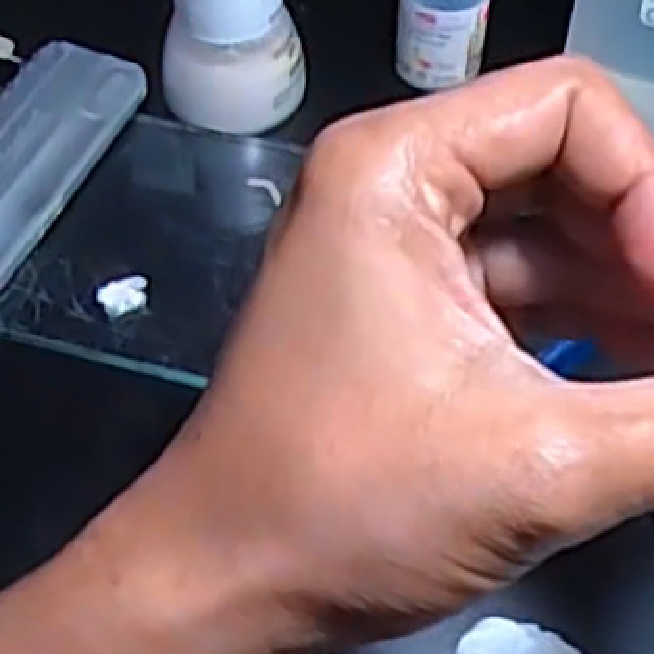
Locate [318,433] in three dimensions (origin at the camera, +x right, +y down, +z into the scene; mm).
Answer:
(-2, 18, 199)

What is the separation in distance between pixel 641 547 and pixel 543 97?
0.500 ft

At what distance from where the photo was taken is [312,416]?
20.0 centimetres

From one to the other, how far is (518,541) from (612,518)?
0.016 meters

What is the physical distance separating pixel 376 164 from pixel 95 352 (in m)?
0.176

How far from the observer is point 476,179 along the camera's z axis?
0.720ft

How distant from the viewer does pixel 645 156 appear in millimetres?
221

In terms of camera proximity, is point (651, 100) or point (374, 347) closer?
point (374, 347)

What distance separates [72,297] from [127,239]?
1.14 inches

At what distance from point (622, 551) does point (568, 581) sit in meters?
0.018

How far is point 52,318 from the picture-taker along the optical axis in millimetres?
362

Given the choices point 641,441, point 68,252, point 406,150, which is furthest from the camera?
point 68,252

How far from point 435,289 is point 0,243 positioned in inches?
7.98

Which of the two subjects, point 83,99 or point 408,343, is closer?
point 408,343

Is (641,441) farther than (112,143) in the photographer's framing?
No

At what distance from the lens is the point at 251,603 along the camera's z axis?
0.201 m

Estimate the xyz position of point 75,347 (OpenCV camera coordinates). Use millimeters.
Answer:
(-77, 6, 363)

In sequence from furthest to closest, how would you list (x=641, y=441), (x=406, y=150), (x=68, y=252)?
(x=68, y=252) > (x=406, y=150) > (x=641, y=441)

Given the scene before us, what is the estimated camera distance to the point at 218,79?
1.319 feet

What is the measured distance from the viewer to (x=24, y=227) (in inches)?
14.77

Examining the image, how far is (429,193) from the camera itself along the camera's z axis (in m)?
0.213

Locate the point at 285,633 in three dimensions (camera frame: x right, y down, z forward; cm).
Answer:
(-0.7, 5.3, 20.7)

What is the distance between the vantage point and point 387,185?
0.696 feet
